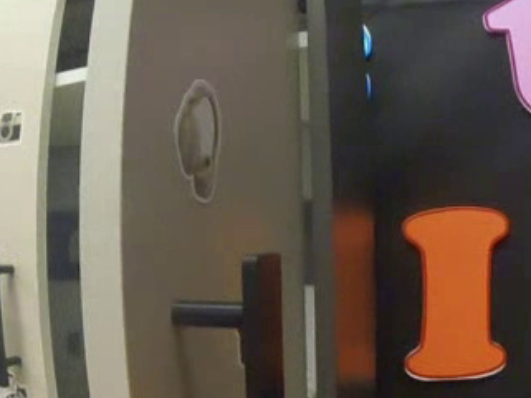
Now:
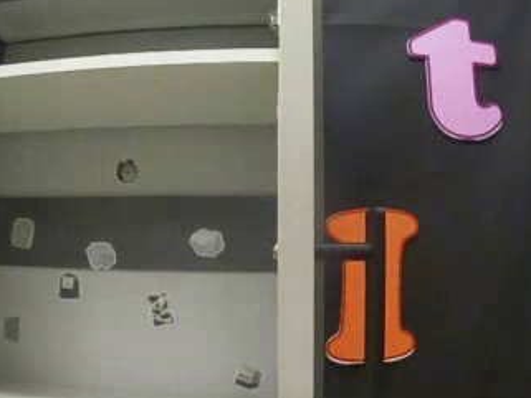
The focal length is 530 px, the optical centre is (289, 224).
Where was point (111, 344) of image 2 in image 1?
hidden
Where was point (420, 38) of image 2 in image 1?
[498, 12]
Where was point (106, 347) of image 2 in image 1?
hidden
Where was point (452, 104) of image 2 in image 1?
out of view
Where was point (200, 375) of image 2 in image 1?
hidden
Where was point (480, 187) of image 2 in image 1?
out of view
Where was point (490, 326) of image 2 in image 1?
out of view
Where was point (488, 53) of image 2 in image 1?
out of view
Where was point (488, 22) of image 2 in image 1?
out of view
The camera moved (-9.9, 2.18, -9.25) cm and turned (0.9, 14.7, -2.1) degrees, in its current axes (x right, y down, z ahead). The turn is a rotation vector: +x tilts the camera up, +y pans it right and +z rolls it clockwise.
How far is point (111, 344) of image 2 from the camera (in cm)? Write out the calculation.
Match in image 1: hidden, so can't triangulate
Depth ≈ 76.3 cm
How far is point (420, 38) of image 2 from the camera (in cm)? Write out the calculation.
Match in image 1: (498, 12)
Lens distortion: too large to triangulate
Depth ≈ 98.9 cm
